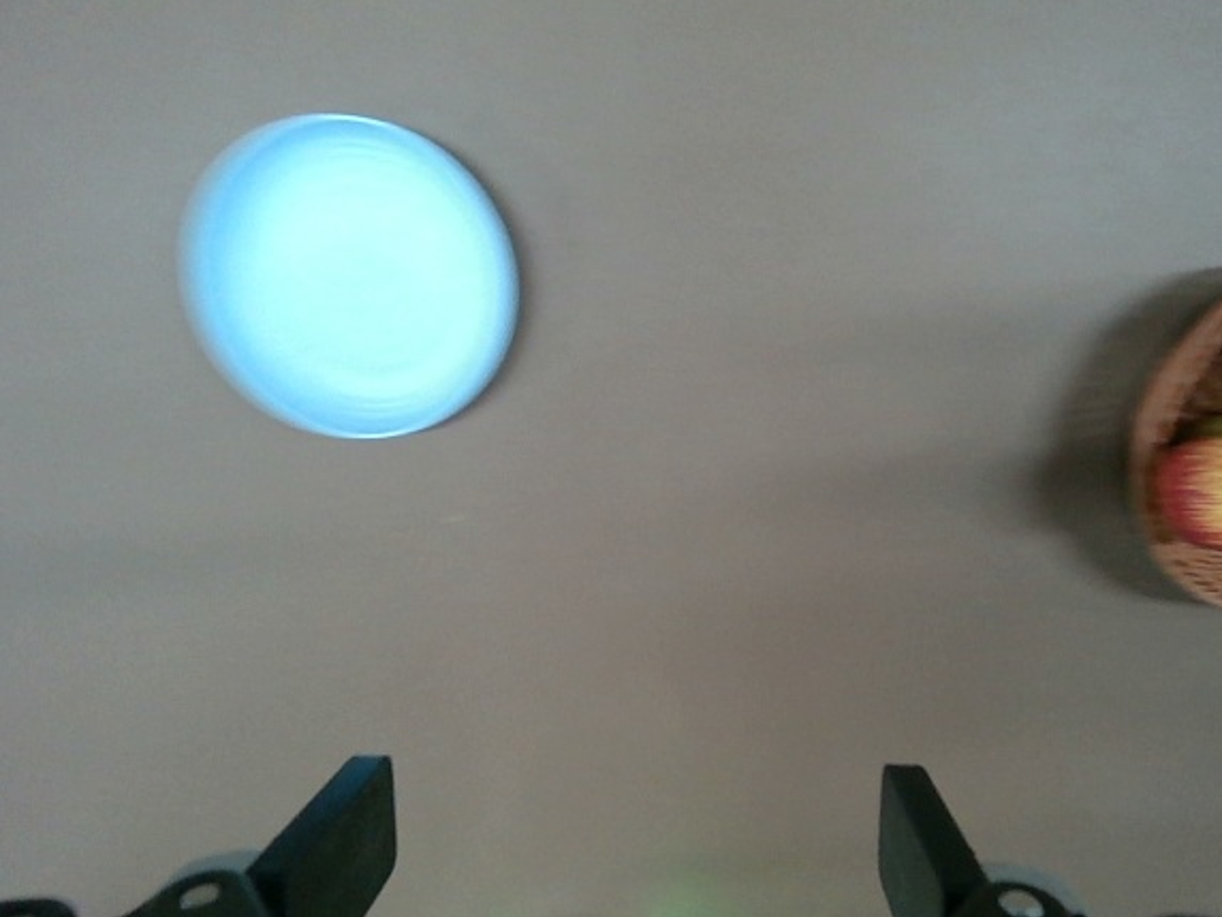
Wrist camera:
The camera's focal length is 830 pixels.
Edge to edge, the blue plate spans 225 mm.
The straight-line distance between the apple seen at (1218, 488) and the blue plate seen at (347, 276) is 556 mm.
